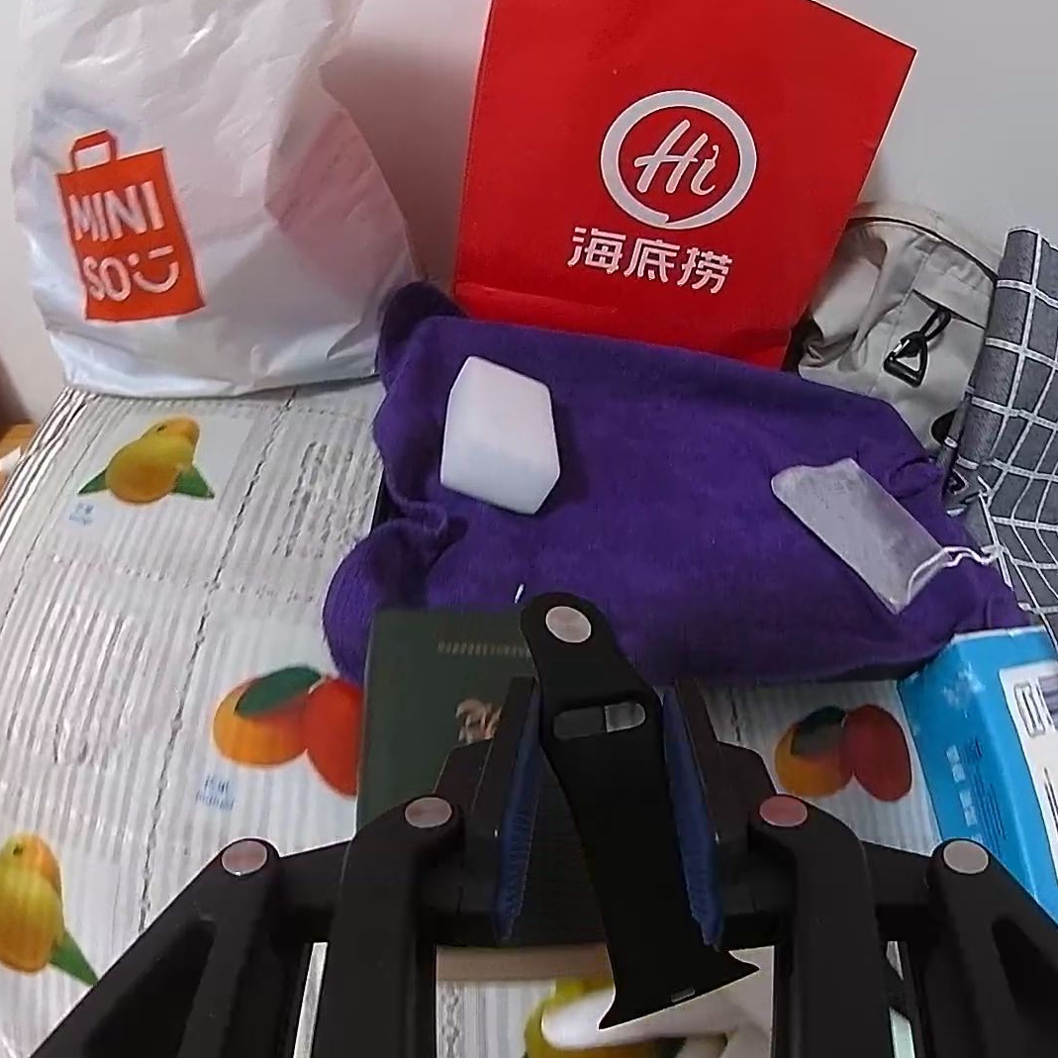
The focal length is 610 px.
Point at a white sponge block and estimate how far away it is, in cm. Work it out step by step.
Position in the image: (501, 446)
Edge pixels: (446, 417), (559, 457)
Size in the image = √((559 − 446)² + (457 − 417)²) = 120 px
True size ≈ 5.9 cm
Depth = focal length × true size ÷ size in the image = 610 × 5.9 ÷ 120 = 30.0 cm
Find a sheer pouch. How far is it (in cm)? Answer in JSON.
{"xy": [860, 529], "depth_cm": 34.3}
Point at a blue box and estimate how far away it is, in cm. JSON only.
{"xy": [1018, 766], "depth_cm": 21.7}
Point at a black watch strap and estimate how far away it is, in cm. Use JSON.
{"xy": [593, 746], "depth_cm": 10.8}
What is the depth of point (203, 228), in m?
0.200
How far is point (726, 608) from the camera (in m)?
0.300
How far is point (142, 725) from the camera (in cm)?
19.5
